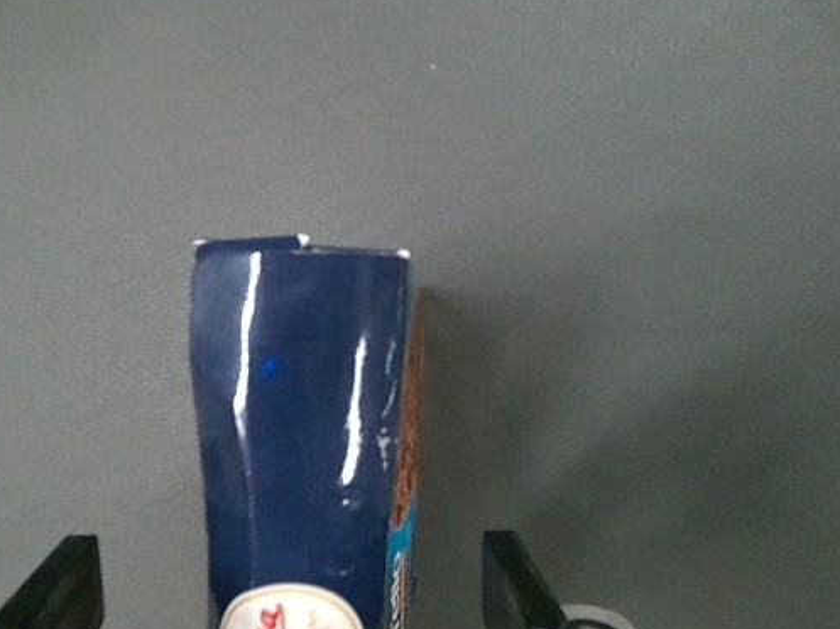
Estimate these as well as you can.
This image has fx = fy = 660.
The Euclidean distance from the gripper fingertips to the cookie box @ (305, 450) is 47 mm.
